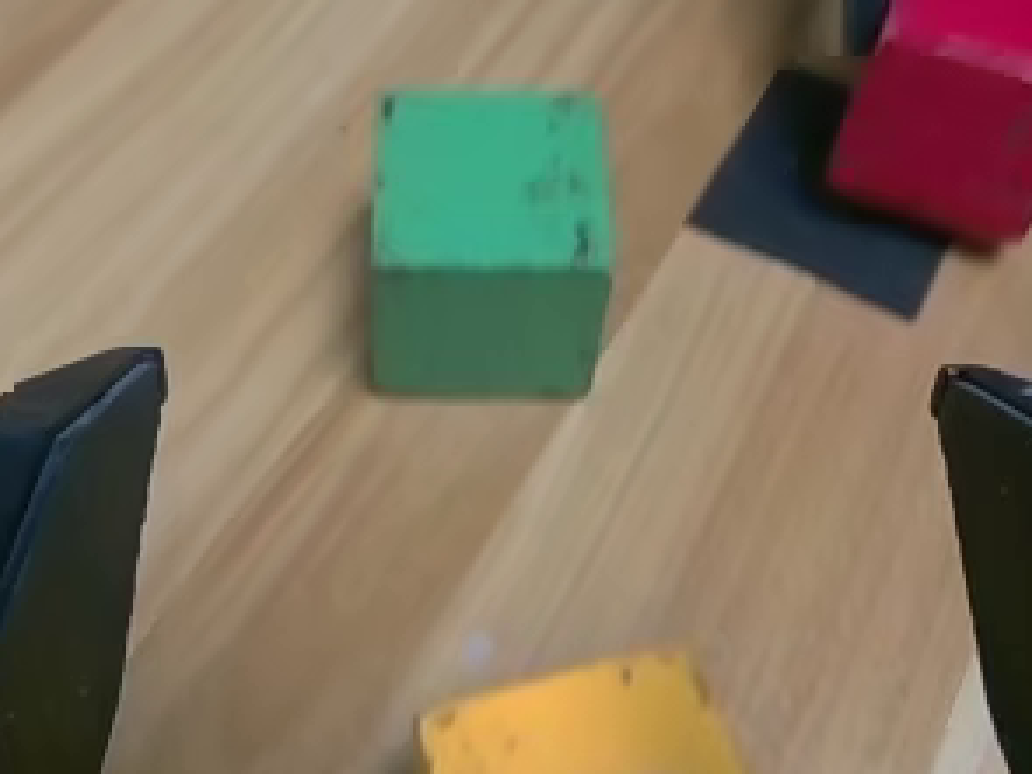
1. The matte red cube @ column 988, row 82 would linger in the frame longest under a pan in which direction, right or left?
right
2. From the point of view of a person staring straight into this camera, is the matte red cube @ column 988, row 82 toward their left or right?
left
